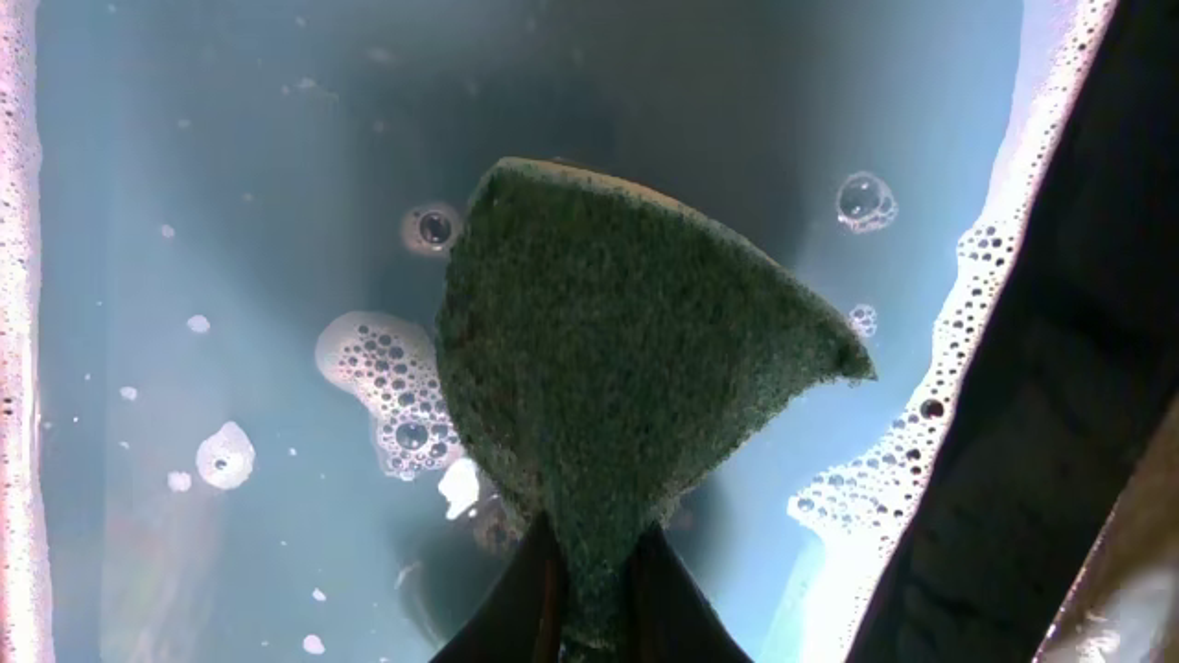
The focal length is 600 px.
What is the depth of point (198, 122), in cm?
9.2
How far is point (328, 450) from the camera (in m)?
0.111
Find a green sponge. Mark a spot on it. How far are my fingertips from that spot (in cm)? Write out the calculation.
Where the fingertips would meet: at (587, 544), depth ≈ 9.5 cm
Green sponge: at (636, 337), depth ≈ 8.1 cm
Ahead = object depth − fingertip depth = 8.1 − 9.5 = -1.4 cm
Right of the fingertips ≈ 0.7 cm
Down from the fingertips ≈ -3.3 cm
Distance = √(ahead² + right² + down²) = √((-1.4)² + 0.7² + (-3.3)²) = 3.7 cm
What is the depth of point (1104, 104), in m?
0.104
